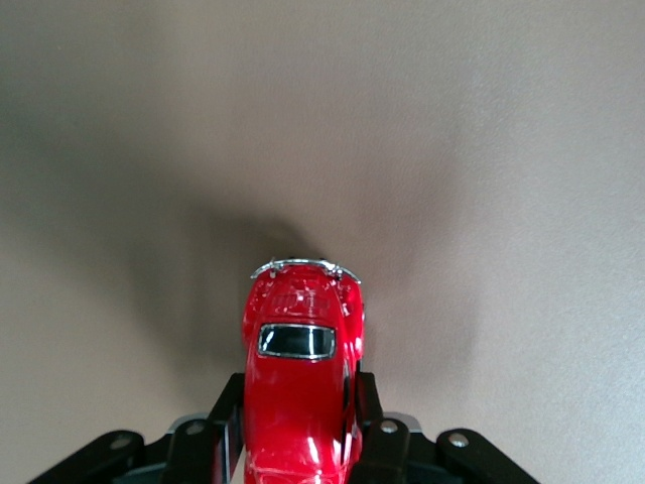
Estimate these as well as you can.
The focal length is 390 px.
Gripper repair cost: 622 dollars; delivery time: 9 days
Q1. Who is nearer to the camera, the spot at [107, 186] or the red beetle toy @ [299, 388]?
A1. red beetle toy @ [299, 388]

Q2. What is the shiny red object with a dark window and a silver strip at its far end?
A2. A toy car

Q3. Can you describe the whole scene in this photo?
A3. A black two-fingered gripper holds a glossy red toy car near the bottom of the view. Behind it is a plain, pale greyish surface with soft shadows falling across it.

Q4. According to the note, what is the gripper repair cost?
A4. The gripper repair cost is 622 dollars.

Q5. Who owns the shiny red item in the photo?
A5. Can't tell from the photo

Q6. Camera-to-spot at [220, 368] range? (Unit: m) Round it. Just the number.
A6. 0.17

